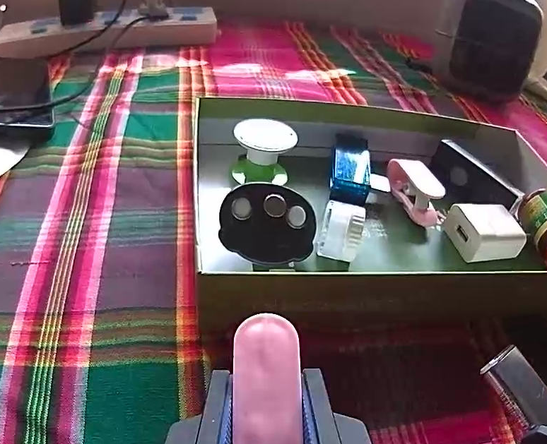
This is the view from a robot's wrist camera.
Input: how much further is the phone at column 6, row 99 than the green box at column 405, row 289 from the cam
No need to be exact.
Output: 10 cm.
Input: how far behind the dark bar at column 518, row 381, depth-wise, is the white charger at column 483, row 233? No need to be exact.
Output: 8 cm.
Input: What's the depth to the surface at column 148, row 260? No need to be exact.
Output: 20 cm.
Input: How far off is the pink clip at column 415, row 187 from whoever took this picture? No need to be exact.
Output: 24 cm.
Input: Of the black disc at column 267, row 226 and the rounded pink bar at column 265, row 392, which one is farther from the camera?
Output: The black disc.
Input: So how far away from us is the surface at column 95, row 5 in this picture? No need to be exact.
Output: 43 cm.
Input: As seen in the photo, which lies farther from the camera: the surface at column 330, row 224 or the surface at column 410, row 32?
Output: The surface at column 410, row 32.
Input: Tell me if the surface at column 333, row 82 is farther away than the surface at column 244, row 338.
Output: Yes.
